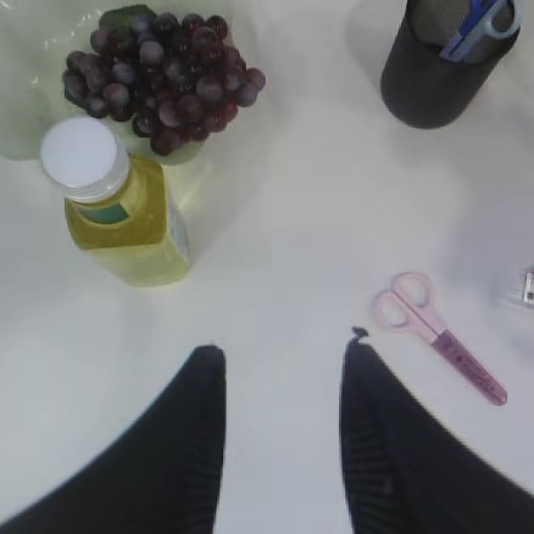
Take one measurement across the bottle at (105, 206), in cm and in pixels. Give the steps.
Real size ≈ 6.3 cm
Edge pixels: (67, 223), (165, 181)
Size in pixels = √((165 - 67)² + (223 - 181)²) = 107 px
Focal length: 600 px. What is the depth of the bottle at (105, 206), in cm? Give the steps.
Depth = focal length × real size / size in pixels = 600 × 6.3 / 107 = 35.3 cm
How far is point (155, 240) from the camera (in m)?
0.370
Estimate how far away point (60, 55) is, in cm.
53.3
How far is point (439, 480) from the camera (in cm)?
7.3
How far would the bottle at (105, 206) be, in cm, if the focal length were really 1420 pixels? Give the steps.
Depth = focal length × real size / size in pixels = 1420 × 6.3 / 107 = 83.6 cm
